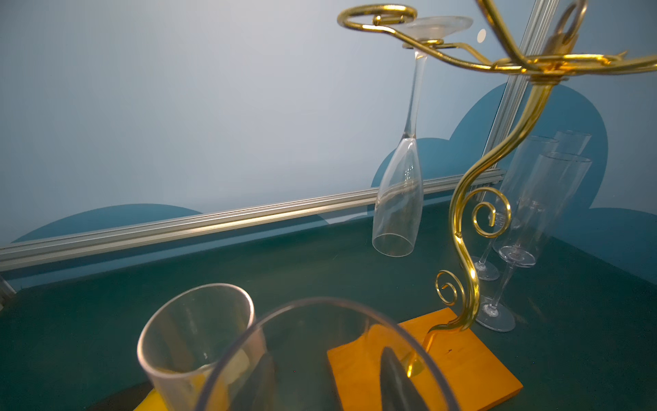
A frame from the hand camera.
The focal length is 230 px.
### What's the range from the camera to pixel (351, 99) (centimeters)? Tell me briefly.
Close to 47.5 cm.

### Pixel (298, 224) to pixel (283, 252), how far (centimeters)? Tell me briefly.
Close to 9.3 cm.

### How long would a straight line from pixel (351, 99) to pixel (440, 347) be (centimeters)? Tell me briefly.
43.8 cm or so.

### Which is further into the scene, pixel (283, 252) or pixel (440, 347)? Tell me briefly.
That would be pixel (283, 252).

### Pixel (269, 275) — depth (centimeters)? Tell me briefly.
It's 42.9 cm away.

### i need the depth for pixel (298, 224)
Measure in centimeters. Tell me briefly.
The camera is 55.4 cm from pixel (298, 224).

